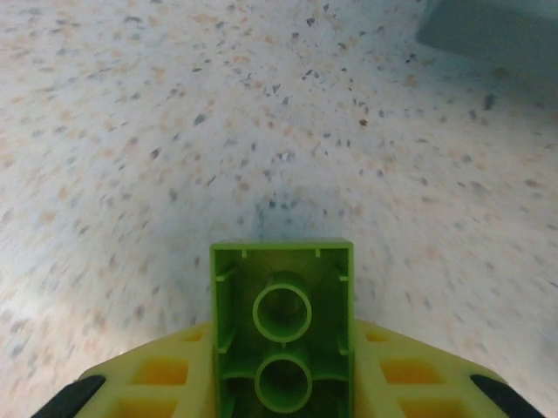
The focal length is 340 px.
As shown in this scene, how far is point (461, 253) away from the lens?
10.9 centimetres

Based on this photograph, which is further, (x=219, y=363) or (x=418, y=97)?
(x=418, y=97)

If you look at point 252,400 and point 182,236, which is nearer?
point 252,400

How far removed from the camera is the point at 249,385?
6.7 cm

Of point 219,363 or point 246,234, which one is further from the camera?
point 246,234

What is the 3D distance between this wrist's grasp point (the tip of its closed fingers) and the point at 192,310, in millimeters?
36

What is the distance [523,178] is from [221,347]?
0.106 metres

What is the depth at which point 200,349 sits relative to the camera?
0.240ft

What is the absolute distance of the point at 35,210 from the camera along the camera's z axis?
0.115 meters

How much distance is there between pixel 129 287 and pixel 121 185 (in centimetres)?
3.4

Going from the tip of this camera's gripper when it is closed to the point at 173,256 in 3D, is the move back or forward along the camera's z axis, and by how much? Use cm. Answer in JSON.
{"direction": "forward", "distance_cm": 2.0}

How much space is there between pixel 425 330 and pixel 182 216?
8.8cm

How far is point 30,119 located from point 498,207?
15.9 centimetres

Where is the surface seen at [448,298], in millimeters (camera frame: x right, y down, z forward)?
(54, 28, 109)

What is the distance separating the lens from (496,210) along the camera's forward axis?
0.109 m

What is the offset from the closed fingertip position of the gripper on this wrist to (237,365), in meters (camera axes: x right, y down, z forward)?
(-0.010, -0.005, -0.026)

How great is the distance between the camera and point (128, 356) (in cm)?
6.9

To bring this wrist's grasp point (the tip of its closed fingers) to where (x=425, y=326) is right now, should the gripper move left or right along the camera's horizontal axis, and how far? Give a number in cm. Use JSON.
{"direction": "right", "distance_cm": 4.6}

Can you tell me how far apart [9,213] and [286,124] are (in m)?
0.100

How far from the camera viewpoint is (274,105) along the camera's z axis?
0.370ft

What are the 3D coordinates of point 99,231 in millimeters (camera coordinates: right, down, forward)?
(-61, 6, 114)

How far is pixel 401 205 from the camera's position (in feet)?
0.362

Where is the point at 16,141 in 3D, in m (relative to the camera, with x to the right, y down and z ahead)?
(-0.091, -0.024, 0.116)

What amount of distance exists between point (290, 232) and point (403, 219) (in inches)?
1.44

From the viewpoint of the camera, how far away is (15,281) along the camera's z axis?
0.378 feet
